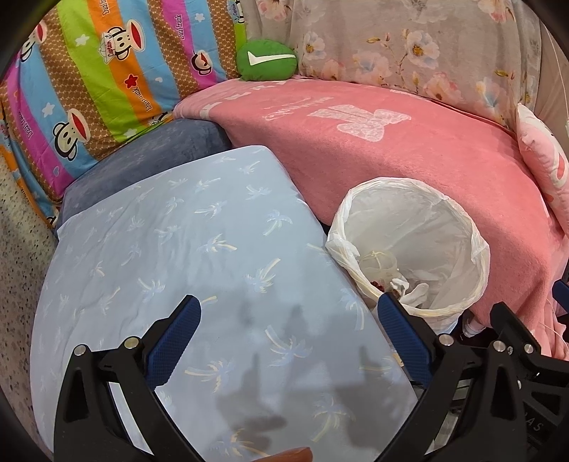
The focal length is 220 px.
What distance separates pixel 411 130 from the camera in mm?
443

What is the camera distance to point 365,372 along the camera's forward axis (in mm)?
172

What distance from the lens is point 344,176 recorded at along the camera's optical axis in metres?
0.443

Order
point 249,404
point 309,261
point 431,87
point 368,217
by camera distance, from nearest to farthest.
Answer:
1. point 249,404
2. point 309,261
3. point 368,217
4. point 431,87

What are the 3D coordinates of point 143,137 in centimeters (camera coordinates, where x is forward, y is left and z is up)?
(78.8, 68.5, 44.4)

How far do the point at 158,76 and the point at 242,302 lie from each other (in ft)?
3.523

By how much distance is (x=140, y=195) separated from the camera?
0.417m

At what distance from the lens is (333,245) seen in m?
0.261

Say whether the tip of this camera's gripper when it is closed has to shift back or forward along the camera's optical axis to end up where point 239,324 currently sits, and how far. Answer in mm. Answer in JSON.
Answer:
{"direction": "forward", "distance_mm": 88}

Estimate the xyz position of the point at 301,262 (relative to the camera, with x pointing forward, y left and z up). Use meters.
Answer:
(0.268, -0.014, -0.037)

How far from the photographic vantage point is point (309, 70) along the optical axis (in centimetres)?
98.2

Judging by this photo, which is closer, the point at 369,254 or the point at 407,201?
the point at 407,201

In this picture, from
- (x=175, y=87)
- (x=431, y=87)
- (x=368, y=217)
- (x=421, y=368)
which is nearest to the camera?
(x=421, y=368)

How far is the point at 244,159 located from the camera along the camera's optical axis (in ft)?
1.522

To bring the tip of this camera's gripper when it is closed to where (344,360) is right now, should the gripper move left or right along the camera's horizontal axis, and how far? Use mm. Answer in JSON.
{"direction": "right", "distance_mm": 54}

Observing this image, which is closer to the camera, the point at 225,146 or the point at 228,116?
the point at 228,116

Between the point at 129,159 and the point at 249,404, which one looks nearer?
the point at 249,404

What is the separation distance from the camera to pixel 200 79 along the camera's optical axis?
87.3cm

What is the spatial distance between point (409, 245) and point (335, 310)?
0.278 m

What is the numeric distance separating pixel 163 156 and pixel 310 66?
914 millimetres

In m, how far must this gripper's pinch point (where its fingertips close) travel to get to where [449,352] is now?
0.096

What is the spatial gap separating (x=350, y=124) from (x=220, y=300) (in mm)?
453

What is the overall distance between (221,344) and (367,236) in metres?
0.335

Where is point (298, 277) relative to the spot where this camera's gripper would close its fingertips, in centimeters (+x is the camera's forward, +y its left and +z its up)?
(12.3, -1.1, -1.8)

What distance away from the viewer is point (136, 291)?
0.821 feet

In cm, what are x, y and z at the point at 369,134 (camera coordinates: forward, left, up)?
(41.8, -17.3, 21.2)

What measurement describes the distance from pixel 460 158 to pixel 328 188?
1.075 feet
